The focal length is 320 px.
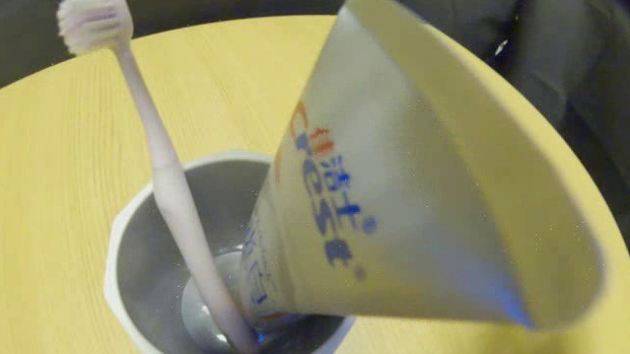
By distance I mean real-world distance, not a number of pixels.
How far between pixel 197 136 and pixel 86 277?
0.419 feet

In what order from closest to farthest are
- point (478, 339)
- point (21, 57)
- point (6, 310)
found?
point (6, 310) < point (478, 339) < point (21, 57)

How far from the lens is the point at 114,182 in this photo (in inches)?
6.75

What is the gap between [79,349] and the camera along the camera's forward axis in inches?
4.37

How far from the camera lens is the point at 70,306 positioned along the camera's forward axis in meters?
0.12

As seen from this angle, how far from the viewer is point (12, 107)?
196mm

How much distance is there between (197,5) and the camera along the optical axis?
36.5cm

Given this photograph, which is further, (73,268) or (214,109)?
(214,109)

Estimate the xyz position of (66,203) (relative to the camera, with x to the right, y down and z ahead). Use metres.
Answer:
(-0.157, 0.012, 0.156)

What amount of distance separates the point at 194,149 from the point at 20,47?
0.36 m

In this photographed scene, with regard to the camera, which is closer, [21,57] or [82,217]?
[82,217]

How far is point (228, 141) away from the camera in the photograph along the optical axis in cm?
20.7

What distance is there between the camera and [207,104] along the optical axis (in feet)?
0.74

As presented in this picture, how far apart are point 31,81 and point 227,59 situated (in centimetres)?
21.6

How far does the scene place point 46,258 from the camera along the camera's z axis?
0.13m

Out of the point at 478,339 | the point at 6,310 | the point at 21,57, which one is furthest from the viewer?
the point at 21,57

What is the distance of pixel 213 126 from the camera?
0.21 metres

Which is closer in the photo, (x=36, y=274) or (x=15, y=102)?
(x=36, y=274)

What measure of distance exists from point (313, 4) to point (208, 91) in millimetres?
326

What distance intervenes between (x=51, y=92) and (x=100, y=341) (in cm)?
25.8

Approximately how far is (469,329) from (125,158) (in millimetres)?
270

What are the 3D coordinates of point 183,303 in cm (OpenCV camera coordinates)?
(-6.7, 7.4, 14.1)

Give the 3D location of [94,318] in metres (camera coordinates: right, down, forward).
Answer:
(-0.119, 0.085, 0.124)
